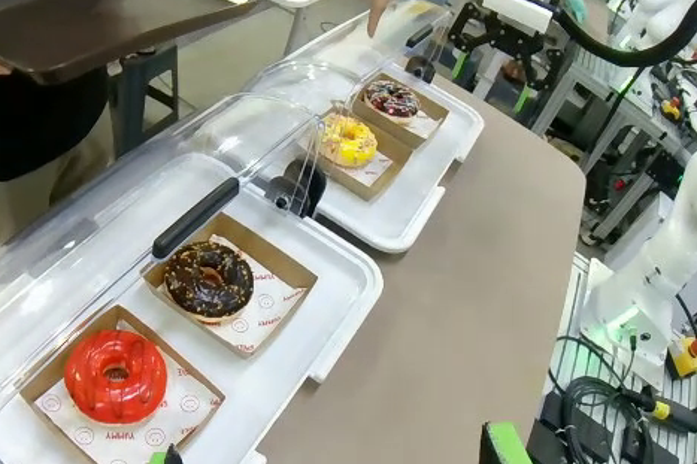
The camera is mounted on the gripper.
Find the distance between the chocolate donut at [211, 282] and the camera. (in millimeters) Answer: 587
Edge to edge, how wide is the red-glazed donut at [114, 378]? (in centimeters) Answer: 9.5
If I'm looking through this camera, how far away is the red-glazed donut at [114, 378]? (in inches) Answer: 19.2
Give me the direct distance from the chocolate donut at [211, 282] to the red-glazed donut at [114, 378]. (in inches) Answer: 6.2
